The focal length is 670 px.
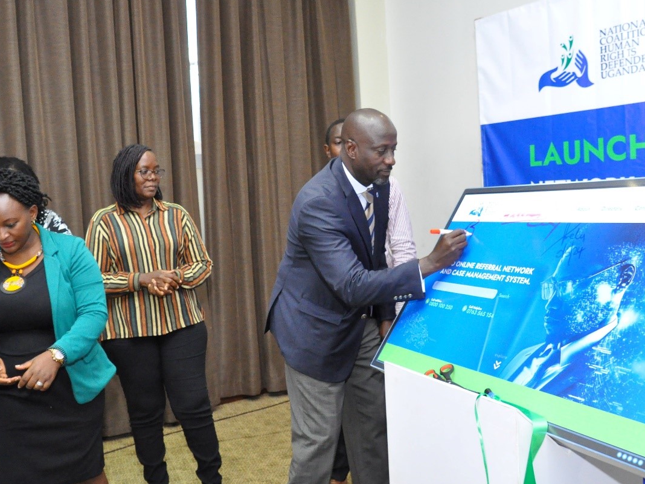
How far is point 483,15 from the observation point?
381 centimetres

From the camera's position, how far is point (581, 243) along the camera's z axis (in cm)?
162

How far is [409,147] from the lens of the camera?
4501 millimetres

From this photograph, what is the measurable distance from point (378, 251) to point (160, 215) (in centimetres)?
106

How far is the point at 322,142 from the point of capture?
466cm

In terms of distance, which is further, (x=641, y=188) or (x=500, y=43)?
(x=500, y=43)

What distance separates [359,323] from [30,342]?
105cm

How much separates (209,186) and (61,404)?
2.22 m

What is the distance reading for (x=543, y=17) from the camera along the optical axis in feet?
10.9

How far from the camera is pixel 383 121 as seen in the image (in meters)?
2.04

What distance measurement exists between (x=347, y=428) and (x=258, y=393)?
2.11 meters

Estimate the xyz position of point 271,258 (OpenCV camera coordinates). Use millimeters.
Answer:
(-335, 111, 4416)

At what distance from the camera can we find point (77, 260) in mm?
2206

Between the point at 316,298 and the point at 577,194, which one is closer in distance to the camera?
the point at 577,194

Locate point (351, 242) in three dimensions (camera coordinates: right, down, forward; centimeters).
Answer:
(9, 0, 213)

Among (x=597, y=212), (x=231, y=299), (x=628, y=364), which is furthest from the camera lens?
(x=231, y=299)

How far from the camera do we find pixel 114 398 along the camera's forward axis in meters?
3.86

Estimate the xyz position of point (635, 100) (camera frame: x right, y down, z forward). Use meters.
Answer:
(1.37, -0.62, 2.96)

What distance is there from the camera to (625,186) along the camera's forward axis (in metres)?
1.64

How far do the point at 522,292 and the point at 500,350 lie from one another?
16 centimetres

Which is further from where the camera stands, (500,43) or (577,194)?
(500,43)

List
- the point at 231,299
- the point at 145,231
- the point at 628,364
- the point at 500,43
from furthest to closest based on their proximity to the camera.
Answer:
the point at 231,299, the point at 500,43, the point at 145,231, the point at 628,364

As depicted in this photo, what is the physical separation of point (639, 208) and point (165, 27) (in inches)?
129
